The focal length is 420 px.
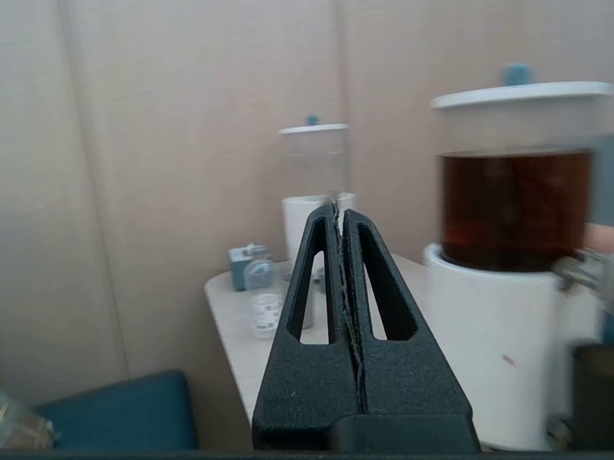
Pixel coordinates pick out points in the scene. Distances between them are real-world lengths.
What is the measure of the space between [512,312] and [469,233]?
10.3 centimetres

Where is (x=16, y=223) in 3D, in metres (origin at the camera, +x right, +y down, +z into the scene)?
(-0.860, -0.018, 1.212)

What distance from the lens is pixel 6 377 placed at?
1304mm

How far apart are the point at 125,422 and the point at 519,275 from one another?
46.44 inches

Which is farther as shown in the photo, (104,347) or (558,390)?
(104,347)

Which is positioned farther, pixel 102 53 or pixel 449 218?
pixel 102 53

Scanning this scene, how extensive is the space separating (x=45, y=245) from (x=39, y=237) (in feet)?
0.10

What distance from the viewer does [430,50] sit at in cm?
158.4

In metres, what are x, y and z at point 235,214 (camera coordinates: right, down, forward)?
(-0.249, -0.054, 1.451)

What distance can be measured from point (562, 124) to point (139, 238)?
122.5 cm

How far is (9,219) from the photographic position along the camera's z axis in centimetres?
120.2

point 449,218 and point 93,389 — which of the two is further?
point 93,389

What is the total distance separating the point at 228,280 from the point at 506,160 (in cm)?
103.2

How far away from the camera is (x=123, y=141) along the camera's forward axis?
1269mm

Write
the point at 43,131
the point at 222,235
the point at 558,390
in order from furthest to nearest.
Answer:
the point at 222,235
the point at 43,131
the point at 558,390

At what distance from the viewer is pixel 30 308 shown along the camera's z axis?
1283mm

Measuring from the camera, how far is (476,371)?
1.683ft

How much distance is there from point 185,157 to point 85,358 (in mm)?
762

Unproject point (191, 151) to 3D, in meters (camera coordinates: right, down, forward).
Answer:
(-0.374, -0.258, 1.350)

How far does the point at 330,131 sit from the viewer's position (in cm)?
121.1

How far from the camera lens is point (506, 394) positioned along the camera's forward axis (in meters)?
0.50

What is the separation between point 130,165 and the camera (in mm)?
1291

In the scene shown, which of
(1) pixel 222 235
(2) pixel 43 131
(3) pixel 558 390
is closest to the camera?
(3) pixel 558 390
